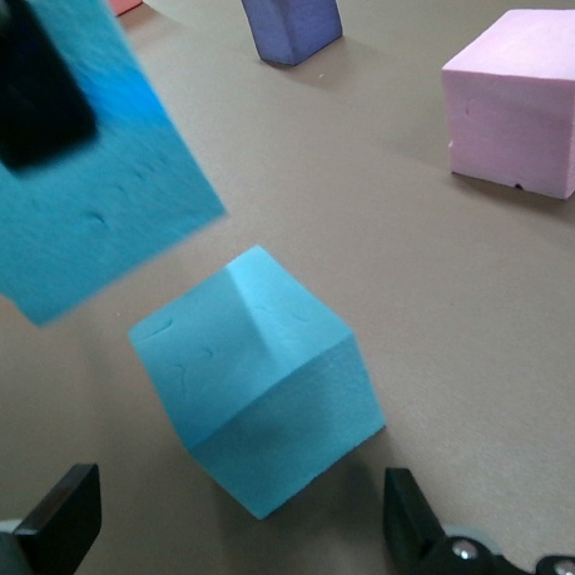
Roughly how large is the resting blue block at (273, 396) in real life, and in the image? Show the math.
Physical size: about 8.4 cm
Opposite edges: (193, 288), (327, 468)
Size in the image = sqrt((327 - 193)^2 + (468 - 288)^2) = 224 px
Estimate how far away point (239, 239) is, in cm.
29.6
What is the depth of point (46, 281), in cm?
12.9
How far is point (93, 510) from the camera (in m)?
0.144
